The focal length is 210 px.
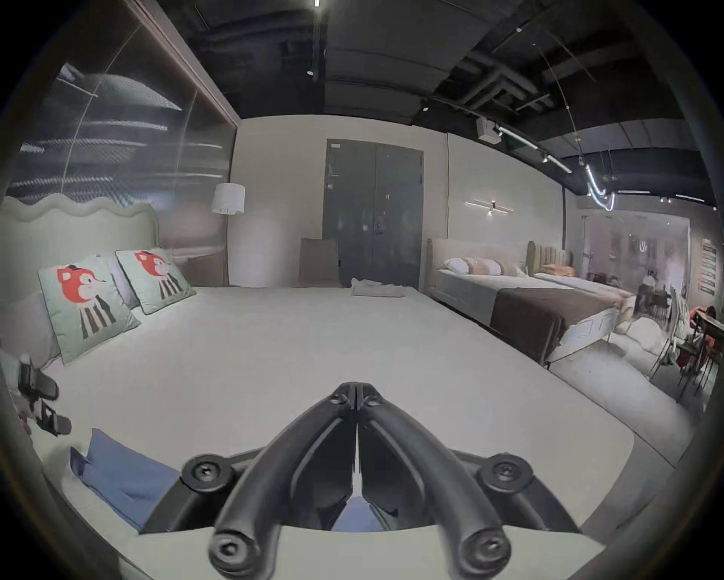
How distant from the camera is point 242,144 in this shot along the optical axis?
2308 millimetres

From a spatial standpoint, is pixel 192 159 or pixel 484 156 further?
pixel 484 156

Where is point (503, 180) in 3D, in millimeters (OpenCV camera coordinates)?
(2566, -2009, 3002)

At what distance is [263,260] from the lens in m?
2.717

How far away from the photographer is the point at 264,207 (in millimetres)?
2582

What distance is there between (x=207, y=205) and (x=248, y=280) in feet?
3.811

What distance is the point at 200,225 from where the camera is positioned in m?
1.867

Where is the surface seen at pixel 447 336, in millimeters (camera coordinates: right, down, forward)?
(293, 155, 685)

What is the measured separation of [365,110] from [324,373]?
3.311 m

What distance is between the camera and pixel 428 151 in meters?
2.749

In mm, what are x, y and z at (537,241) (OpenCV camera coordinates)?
(3629, -1018, 3381)

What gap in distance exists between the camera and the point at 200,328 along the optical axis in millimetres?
623

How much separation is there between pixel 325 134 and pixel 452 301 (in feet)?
9.287

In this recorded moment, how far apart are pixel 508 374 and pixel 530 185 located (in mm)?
4662

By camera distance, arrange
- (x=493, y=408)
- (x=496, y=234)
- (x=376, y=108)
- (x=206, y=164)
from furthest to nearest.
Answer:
(x=496, y=234) > (x=376, y=108) > (x=206, y=164) > (x=493, y=408)

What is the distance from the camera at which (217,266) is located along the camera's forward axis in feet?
7.598

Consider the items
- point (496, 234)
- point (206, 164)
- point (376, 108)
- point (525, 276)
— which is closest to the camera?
point (206, 164)

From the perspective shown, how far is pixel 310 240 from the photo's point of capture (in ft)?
6.595

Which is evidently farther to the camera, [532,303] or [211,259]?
[211,259]

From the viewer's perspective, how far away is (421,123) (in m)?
2.636

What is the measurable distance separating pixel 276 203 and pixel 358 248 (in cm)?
129.6

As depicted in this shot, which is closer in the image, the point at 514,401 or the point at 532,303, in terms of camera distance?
the point at 514,401

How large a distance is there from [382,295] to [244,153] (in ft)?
9.538
